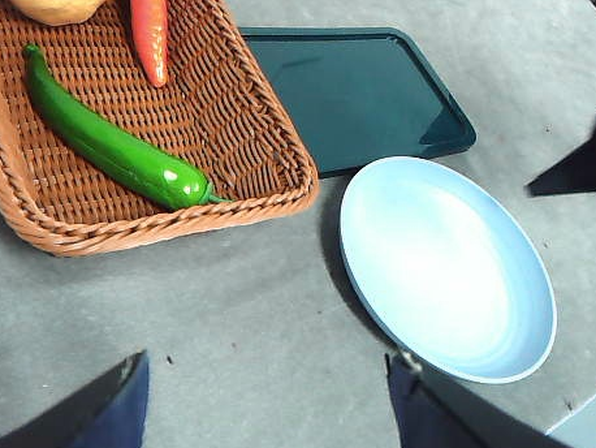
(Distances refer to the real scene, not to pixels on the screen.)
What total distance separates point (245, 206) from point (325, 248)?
11.6 cm

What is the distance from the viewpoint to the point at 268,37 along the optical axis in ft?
1.78

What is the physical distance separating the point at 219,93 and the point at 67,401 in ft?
1.16

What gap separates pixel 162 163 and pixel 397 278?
20.3 cm

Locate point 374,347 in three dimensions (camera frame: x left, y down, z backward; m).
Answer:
(-0.053, 0.086, -0.411)

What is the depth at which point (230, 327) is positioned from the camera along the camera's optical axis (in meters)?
0.37

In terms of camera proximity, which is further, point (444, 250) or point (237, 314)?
point (444, 250)

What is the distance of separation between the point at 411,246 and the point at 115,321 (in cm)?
24.9

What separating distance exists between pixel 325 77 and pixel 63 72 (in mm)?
237

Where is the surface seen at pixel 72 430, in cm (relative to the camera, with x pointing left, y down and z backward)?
(3.5, 3.2, -9.0)

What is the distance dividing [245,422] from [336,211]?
0.19 meters

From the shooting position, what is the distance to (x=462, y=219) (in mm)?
529

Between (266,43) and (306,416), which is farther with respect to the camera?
(266,43)

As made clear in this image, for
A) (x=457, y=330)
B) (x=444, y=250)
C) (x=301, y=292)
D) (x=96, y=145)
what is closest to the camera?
(x=96, y=145)

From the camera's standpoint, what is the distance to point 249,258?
40.5cm

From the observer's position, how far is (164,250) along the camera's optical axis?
0.38 metres

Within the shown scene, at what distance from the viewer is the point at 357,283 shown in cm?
41.7

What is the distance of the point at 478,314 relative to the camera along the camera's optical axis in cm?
47.5

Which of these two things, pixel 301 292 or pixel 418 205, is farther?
pixel 418 205

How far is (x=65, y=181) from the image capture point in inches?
14.19

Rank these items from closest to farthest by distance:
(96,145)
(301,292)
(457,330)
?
(96,145) → (301,292) → (457,330)

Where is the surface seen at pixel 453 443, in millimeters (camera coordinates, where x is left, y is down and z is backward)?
(-26, 36, -98)

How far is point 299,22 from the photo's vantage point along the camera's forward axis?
582mm
